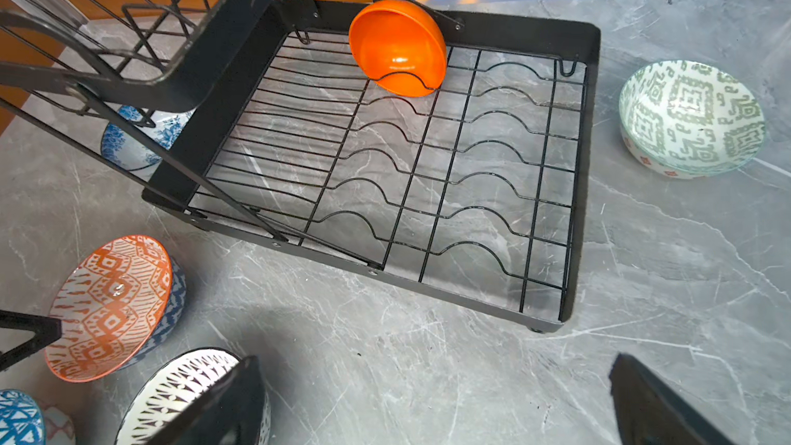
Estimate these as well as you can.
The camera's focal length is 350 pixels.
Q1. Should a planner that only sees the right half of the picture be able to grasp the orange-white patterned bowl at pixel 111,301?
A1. no

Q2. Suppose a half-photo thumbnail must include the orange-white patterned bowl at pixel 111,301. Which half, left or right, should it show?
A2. left

